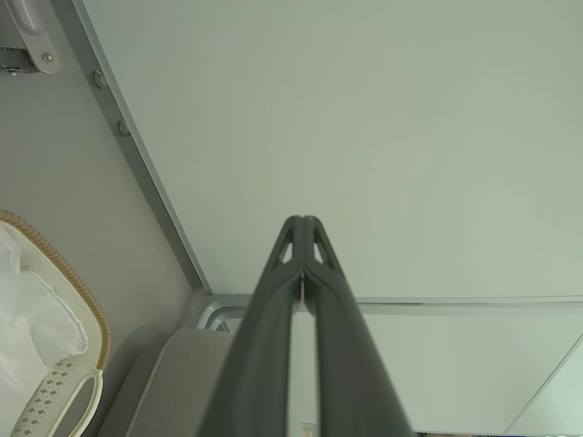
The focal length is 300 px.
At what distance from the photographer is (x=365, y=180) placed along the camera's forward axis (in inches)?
24.26

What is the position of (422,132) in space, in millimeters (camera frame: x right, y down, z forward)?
(241, -159, 535)

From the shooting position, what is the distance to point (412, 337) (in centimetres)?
89.8

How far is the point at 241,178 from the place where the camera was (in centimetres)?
65.1

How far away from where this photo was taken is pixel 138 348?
27.61 inches

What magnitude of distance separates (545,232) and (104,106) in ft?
3.238

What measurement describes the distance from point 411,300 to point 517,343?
0.362m

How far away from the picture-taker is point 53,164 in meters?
0.507

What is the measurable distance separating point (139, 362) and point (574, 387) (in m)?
1.367

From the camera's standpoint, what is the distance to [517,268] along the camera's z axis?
2.283ft

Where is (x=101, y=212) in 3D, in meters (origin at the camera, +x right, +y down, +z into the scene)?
(-0.393, -0.012, 0.611)

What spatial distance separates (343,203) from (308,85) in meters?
0.264

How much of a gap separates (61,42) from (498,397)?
163.2 cm

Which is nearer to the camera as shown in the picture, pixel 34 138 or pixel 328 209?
pixel 34 138

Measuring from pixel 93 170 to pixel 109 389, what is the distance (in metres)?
0.452

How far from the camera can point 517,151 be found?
20.64 inches

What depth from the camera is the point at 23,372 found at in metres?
0.390

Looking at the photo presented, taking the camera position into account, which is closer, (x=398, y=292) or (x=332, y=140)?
(x=332, y=140)

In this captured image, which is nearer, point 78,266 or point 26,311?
point 26,311

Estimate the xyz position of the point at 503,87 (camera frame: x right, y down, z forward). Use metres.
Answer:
(0.348, -0.215, 0.465)

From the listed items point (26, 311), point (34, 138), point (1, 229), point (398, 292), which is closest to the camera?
point (1, 229)

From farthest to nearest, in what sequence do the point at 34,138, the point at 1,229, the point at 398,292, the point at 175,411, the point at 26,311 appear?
the point at 398,292
the point at 175,411
the point at 34,138
the point at 26,311
the point at 1,229

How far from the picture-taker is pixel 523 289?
74.1 cm
